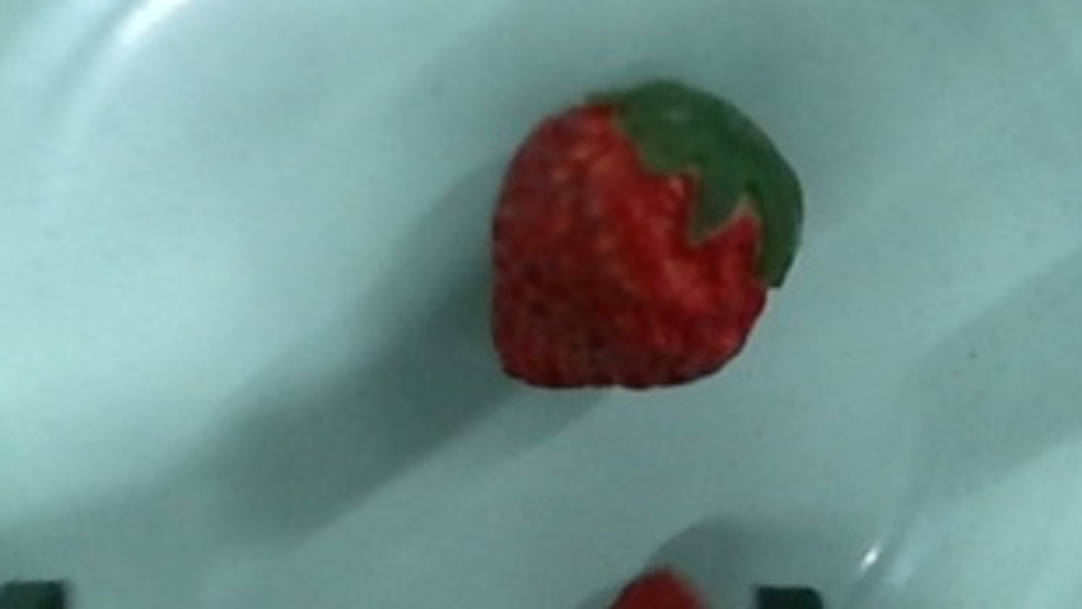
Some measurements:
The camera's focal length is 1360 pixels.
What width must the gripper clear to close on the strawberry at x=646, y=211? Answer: About 0.03m
